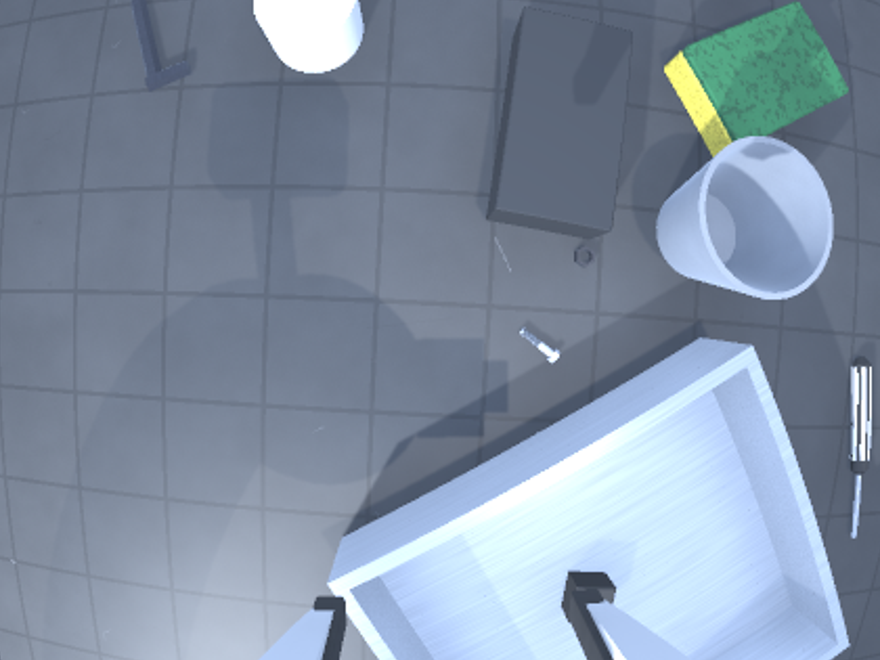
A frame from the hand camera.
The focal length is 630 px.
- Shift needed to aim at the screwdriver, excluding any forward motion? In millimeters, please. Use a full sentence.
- You point straight at the screwdriver after moving 257 mm right and 8 mm up.
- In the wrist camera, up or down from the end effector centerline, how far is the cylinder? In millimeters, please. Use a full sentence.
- The up/down move of the end effector in its own frame that lines it up with the cylinder is 216 mm up.
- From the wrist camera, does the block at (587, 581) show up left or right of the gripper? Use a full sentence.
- Relative to the end effector, the block at (587, 581) falls on the right.
